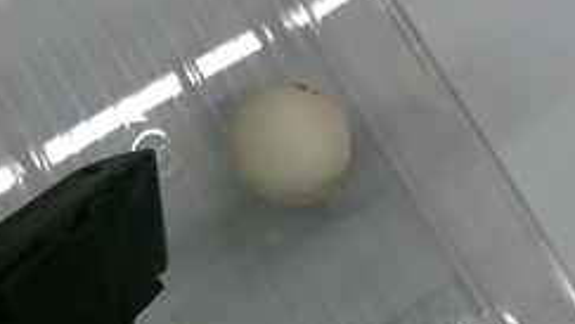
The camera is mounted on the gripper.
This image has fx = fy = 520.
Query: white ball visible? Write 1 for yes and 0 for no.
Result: 1
